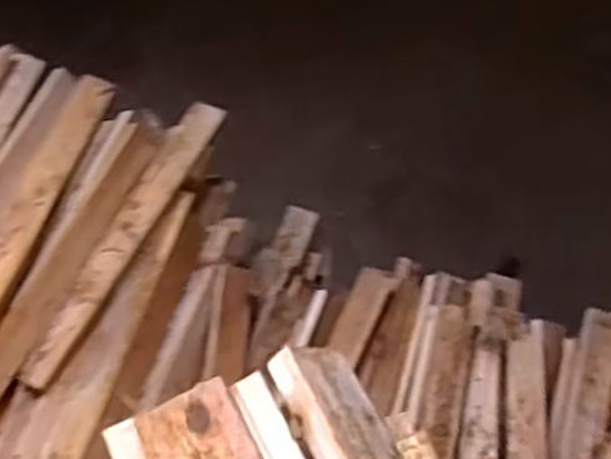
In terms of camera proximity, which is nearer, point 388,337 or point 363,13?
point 388,337

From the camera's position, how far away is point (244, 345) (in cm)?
127.3

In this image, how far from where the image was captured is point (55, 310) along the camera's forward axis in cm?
116.5

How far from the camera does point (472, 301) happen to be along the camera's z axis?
4.645 ft

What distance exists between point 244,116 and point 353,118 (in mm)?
326

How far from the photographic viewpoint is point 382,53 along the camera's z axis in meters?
2.309

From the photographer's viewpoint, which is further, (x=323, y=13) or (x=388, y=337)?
(x=323, y=13)

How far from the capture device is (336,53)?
2.350 metres

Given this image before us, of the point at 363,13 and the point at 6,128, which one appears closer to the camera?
the point at 6,128

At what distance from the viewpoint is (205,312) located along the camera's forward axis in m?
1.252

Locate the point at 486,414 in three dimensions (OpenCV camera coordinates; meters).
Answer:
(0.271, 0.277, 1.263)

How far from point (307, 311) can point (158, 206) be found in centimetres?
28.9

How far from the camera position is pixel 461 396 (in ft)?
4.153

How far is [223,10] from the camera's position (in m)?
2.418

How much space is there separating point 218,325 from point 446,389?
357 mm

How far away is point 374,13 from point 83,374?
147.7 cm

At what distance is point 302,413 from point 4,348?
796 mm

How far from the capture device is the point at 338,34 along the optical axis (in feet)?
7.711

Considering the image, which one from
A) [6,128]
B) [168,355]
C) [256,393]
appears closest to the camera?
[256,393]

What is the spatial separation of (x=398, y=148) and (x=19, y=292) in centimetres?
135.3

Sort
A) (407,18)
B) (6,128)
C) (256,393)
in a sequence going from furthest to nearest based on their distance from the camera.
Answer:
(407,18), (6,128), (256,393)

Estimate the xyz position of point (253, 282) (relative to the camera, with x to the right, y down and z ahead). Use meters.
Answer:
(-0.082, 0.084, 1.322)

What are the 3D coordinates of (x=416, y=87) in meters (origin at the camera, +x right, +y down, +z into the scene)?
(0.298, -0.383, 2.295)
